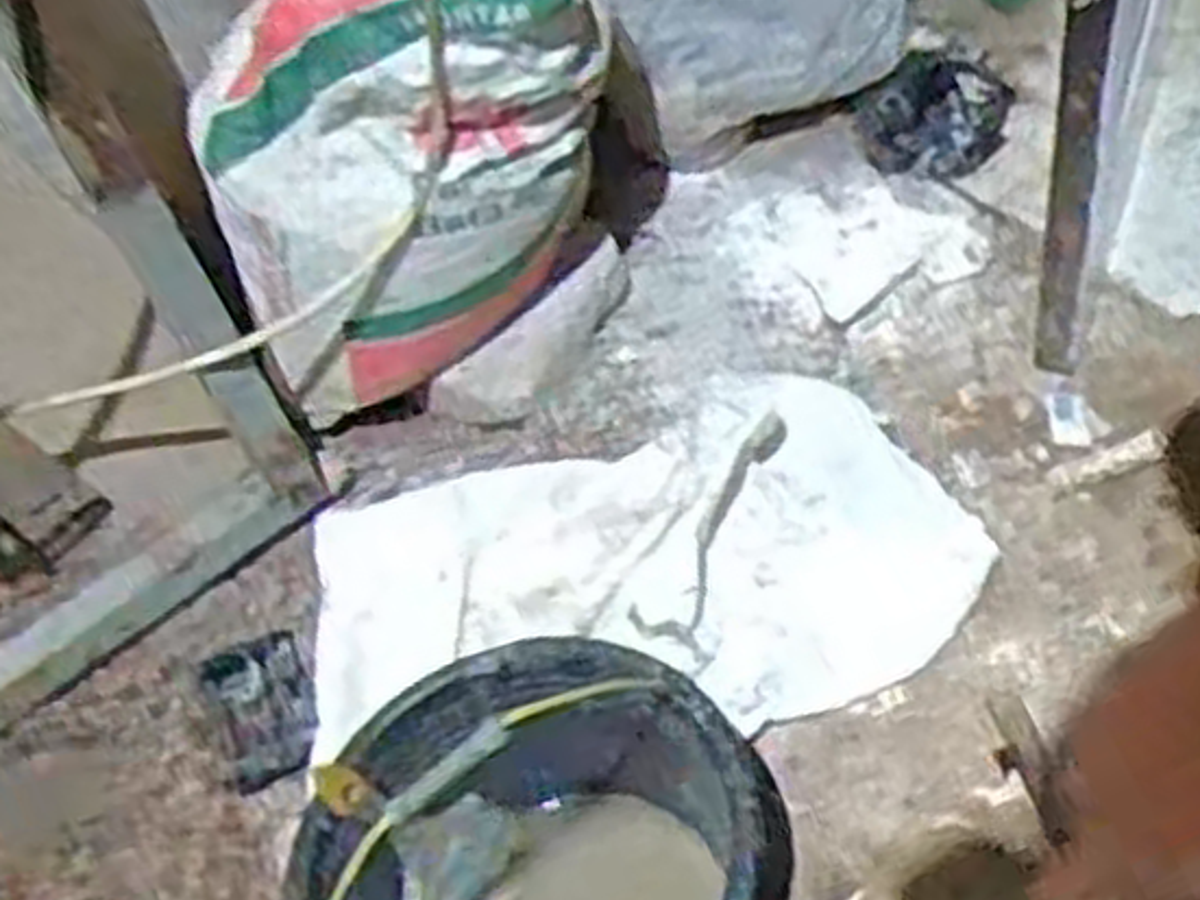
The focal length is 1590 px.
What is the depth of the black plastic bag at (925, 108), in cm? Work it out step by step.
Endpoints: (853, 115), (1009, 115)
Physical span ≈ 15.1 cm
Span in the image = 1009 − 853 = 156 px
Depth = focal length × physical span / span in the image = 1590 × 15.1 / 156 = 153.9 cm
